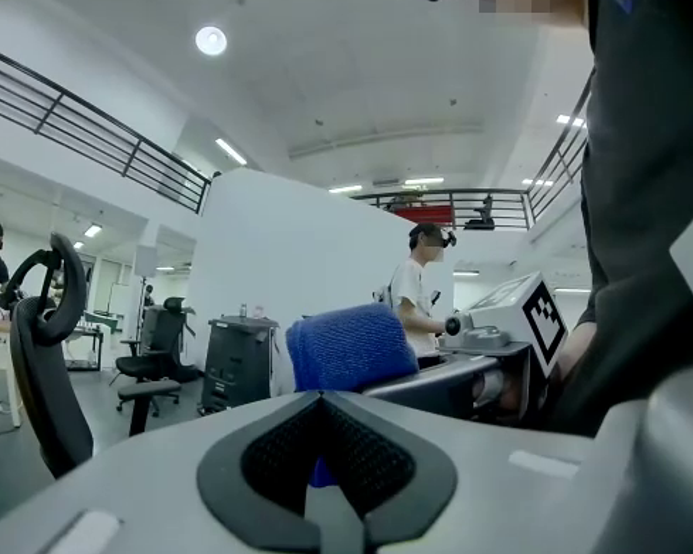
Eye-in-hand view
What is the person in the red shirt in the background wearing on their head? The person's shirt is white, not red, and they are wearing a dark cap with a headset-like device.
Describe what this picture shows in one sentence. A gripper's-eye view of a bright indoor workspace shows a folded blue cloth close to the gripper, office chairs, a dark cabinet, and a person in a white shirt wearing headgear.
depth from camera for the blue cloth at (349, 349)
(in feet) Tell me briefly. About 0.4 ft from the camera.
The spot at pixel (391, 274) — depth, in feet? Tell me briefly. Depth: 7.2 ft.
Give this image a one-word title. Workspace
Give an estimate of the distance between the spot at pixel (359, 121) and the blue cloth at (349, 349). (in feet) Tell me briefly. Somewhere around 20.3 ft.
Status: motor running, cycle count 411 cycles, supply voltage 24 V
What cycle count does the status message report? 411 cycles
